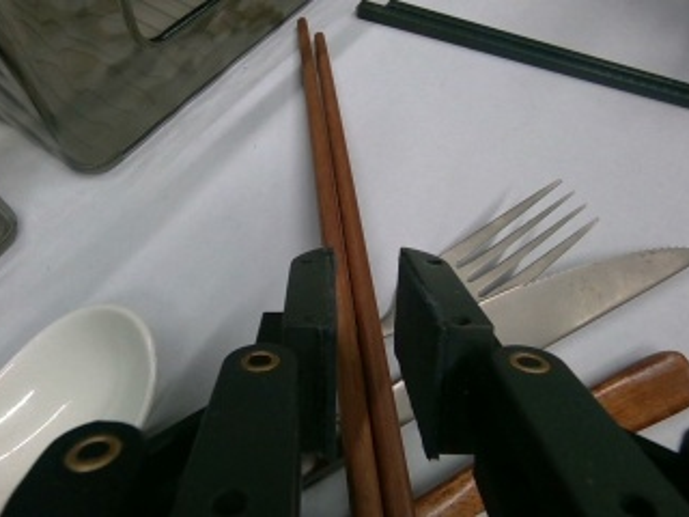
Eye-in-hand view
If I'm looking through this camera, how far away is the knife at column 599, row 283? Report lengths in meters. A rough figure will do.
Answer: 0.15 meters
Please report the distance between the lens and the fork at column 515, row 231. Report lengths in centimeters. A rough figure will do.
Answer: 16 centimeters
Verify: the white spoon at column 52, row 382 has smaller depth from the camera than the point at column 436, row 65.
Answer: Yes
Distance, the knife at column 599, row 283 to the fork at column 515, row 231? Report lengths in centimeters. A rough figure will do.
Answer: 3 centimeters
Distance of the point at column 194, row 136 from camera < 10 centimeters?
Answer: No
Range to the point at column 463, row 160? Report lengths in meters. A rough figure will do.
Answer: 0.18 meters
